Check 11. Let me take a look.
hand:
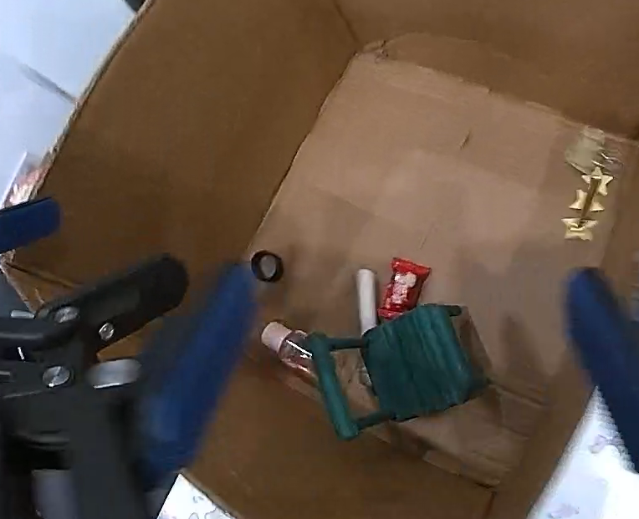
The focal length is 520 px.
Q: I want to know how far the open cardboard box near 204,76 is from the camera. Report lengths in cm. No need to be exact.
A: about 32 centimeters
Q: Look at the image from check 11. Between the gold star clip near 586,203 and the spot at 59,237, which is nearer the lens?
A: the spot at 59,237
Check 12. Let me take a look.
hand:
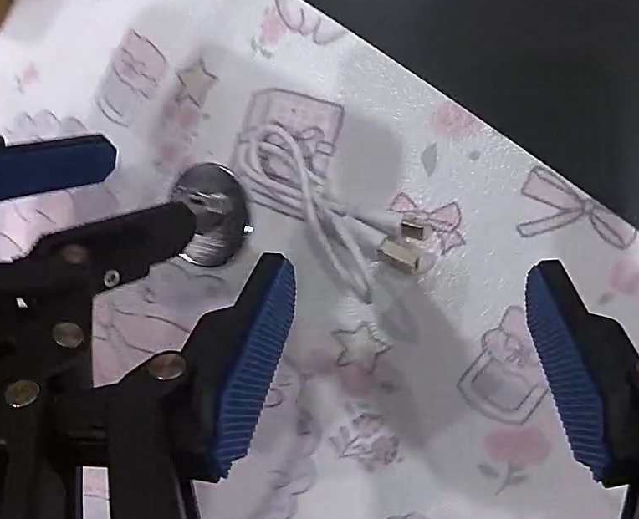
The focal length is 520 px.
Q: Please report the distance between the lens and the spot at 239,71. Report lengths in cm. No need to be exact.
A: about 18 centimeters
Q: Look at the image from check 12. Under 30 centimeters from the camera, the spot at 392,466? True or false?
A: true
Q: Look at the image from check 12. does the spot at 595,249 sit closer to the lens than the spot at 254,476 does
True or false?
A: true
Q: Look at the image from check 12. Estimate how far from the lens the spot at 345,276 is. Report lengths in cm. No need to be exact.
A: about 17 centimeters
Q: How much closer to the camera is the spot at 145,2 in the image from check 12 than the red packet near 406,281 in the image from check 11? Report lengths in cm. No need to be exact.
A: 17 centimeters
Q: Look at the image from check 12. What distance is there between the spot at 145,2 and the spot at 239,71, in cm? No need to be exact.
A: about 6 centimeters
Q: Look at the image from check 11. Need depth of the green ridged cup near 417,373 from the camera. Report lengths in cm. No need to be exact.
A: about 31 centimeters
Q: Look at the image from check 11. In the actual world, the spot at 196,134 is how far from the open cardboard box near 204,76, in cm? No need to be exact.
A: about 4 centimeters
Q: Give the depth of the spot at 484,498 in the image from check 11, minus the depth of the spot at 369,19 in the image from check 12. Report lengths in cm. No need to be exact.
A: 13 centimeters
